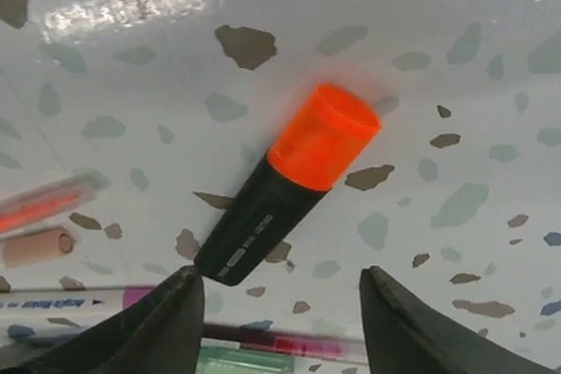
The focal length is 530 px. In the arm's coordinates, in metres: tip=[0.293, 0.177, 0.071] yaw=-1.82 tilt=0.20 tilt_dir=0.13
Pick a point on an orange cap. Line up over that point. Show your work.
Orange cap: pixel (335, 123)
Where the gripper would land: (291, 182)
Offset right in the picture: about 0.013 m
Offset up in the picture: about 0.024 m
Picture right, in the arm's axes = (cos(yaw), sin(yaw)) = (cos(-1.82), sin(-1.82)) = (-0.247, -0.969)
Picture up, in the arm's axes = (-sin(yaw), cos(yaw)) = (0.969, -0.247)
Move = offset right * picture right + offset up * picture up = 0.013 * (-0.247, -0.969) + 0.024 * (0.969, -0.247) = (0.020, -0.019) m
Target = tip + move = (0.293, 0.177) + (0.020, -0.019) = (0.313, 0.158) m
Length of the move = sqrt(0.020^2 + (-0.019)^2) = 0.028 m
Lined up to begin with (within 0.02 m)? 0.028 >= 0.02, so no
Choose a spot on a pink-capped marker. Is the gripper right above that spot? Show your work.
Pink-capped marker: pixel (104, 303)
Where the gripper would land: (291, 182)
Offset right in the picture: about -0.093 m
Offset up in the picture: about -0.090 m
Picture right, in the arm's axes = (cos(yaw), sin(yaw)) = (cos(-1.82), sin(-1.82)) = (-0.247, -0.969)
Picture up, in the arm's axes = (-sin(yaw), cos(yaw)) = (0.969, -0.247)
Move = offset right * picture right + offset up * picture up = -0.093 * (-0.247, -0.969) + (-0.090) * (0.969, -0.247) = (-0.064, 0.112) m
Target = tip + move = (0.293, 0.177) + (-0.064, 0.112) = (0.229, 0.289) m
Length of the move = sqrt((-0.064)^2 + 0.112^2) = 0.129 m
Lined up (within 0.02 m)? 0.129 >= 0.02, so no
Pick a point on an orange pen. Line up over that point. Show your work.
Orange pen: pixel (48, 201)
Where the gripper would land: (291, 182)
Offset right in the picture: about -0.100 m
Offset up in the picture: about -0.023 m
Picture right, in the arm's axes = (cos(yaw), sin(yaw)) = (cos(-1.82), sin(-1.82)) = (-0.247, -0.969)
Picture up, in the arm's axes = (-sin(yaw), cos(yaw)) = (0.969, -0.247)
Move = offset right * picture right + offset up * picture up = -0.100 * (-0.247, -0.969) + (-0.023) * (0.969, -0.247) = (0.002, 0.103) m
Target = tip + move = (0.293, 0.177) + (0.002, 0.103) = (0.295, 0.280) m
Length of the move = sqrt(0.002^2 + 0.103^2) = 0.103 m
Lined up to begin with (within 0.02 m)? 0.103 >= 0.02, so no
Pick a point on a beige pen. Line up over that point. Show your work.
Beige pen: pixel (36, 247)
Where the gripper would land: (291, 182)
Offset right in the picture: about -0.114 m
Offset up in the picture: about -0.051 m
Picture right, in the arm's axes = (cos(yaw), sin(yaw)) = (cos(-1.82), sin(-1.82)) = (-0.247, -0.969)
Picture up, in the arm's axes = (-sin(yaw), cos(yaw)) = (0.969, -0.247)
Move = offset right * picture right + offset up * picture up = -0.114 * (-0.247, -0.969) + (-0.051) * (0.969, -0.247) = (-0.021, 0.123) m
Target = tip + move = (0.293, 0.177) + (-0.021, 0.123) = (0.272, 0.300) m
Length of the move = sqrt((-0.021)^2 + 0.123^2) = 0.125 m
Lined up to begin with (within 0.02 m)? 0.125 >= 0.02, so no
